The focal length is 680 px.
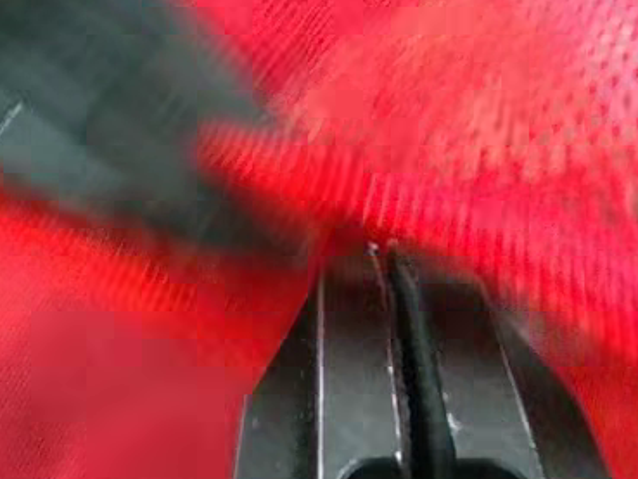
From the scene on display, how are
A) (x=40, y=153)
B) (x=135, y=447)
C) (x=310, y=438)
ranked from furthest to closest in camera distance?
1. (x=135, y=447)
2. (x=40, y=153)
3. (x=310, y=438)

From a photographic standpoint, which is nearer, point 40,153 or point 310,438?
point 310,438

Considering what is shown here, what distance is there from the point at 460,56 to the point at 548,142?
0.025 metres

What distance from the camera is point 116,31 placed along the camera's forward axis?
88 mm

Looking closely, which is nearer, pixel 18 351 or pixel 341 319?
pixel 341 319

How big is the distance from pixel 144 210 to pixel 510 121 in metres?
0.056

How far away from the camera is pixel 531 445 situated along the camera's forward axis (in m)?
0.059

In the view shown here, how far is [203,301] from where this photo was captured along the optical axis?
0.100 metres

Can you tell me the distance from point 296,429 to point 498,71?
74 mm

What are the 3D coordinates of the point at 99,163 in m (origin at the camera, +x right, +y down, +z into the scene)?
(-0.027, -0.009, 0.083)

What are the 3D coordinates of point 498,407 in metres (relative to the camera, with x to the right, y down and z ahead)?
(0.016, 0.015, 0.062)

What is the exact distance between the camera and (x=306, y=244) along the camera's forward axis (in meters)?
0.088

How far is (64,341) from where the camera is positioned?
0.110 m

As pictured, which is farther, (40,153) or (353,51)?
(353,51)

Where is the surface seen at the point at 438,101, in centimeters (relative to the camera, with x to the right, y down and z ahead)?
(1.9, -2.2, 10.8)

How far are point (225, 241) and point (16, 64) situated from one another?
3.5cm

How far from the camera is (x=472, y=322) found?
70 millimetres

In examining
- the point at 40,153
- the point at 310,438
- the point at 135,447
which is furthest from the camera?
the point at 135,447

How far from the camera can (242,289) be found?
0.096 m

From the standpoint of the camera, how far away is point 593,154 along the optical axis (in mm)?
98

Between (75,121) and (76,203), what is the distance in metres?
0.010

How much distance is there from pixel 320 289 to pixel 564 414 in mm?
28

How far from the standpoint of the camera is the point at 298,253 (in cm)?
9.0
